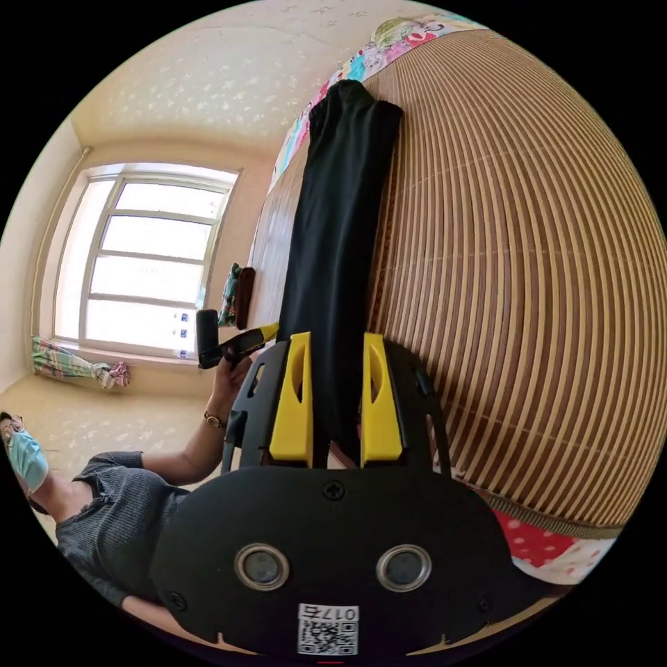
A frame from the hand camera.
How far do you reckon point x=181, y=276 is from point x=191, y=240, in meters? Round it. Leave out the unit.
0.4
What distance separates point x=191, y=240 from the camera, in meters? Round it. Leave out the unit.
1.4
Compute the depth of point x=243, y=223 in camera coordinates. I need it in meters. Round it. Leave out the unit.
1.4
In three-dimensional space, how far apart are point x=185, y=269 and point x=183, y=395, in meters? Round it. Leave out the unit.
1.2
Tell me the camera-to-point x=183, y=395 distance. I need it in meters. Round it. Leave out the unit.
1.5
